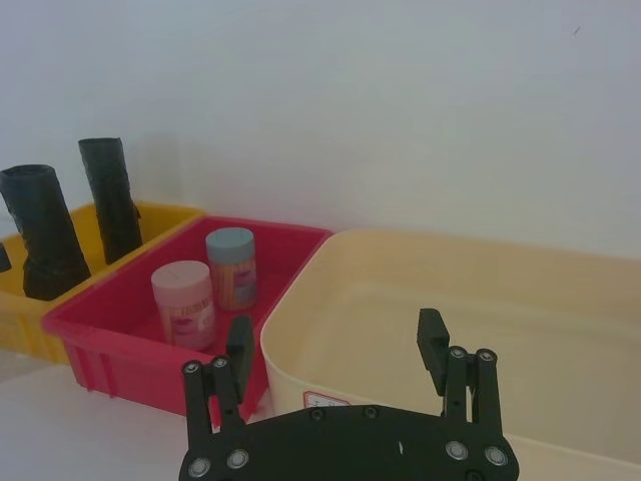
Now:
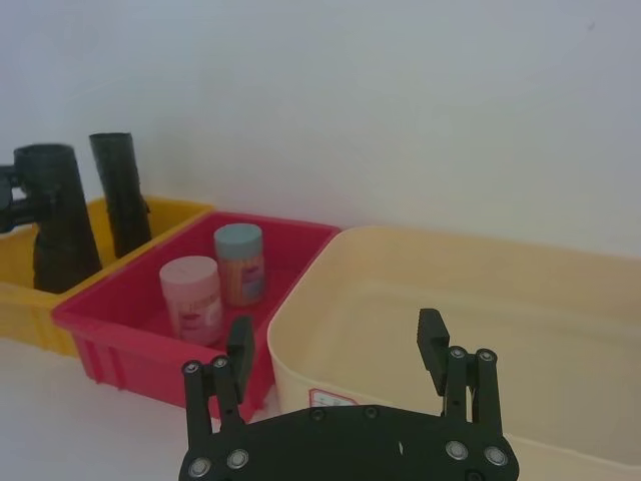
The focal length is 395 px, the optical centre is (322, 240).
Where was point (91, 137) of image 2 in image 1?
[81, 143]
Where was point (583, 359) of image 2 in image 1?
[573, 356]
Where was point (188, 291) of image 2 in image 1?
[180, 295]
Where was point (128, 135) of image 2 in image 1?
[118, 140]
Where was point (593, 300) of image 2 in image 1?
[582, 298]
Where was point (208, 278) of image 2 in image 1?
[200, 282]
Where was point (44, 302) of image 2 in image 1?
[33, 309]
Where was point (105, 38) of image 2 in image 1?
[93, 43]
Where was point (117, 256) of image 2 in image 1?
[107, 262]
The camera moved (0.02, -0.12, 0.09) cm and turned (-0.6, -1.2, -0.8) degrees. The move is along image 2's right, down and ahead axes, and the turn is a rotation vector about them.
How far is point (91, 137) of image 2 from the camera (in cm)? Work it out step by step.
Same point in image 1: (81, 143)
Lens distortion: small
Corrected for the turn = (81, 143) rotated by (0.6, 1.2, 0.8) degrees = (93, 137)
Disparity in x = 93 - 91 = 2 px, too small to triangulate
Estimated depth ≈ 44.1 cm
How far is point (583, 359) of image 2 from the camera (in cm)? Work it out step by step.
Same point in image 1: (573, 356)
Lens distortion: small
Corrected for the turn = (573, 356) rotated by (0.6, 1.2, 0.8) degrees = (582, 357)
Disparity in y = 357 - 359 = -2 px, too small to triangulate
Estimated depth ≈ 35.3 cm
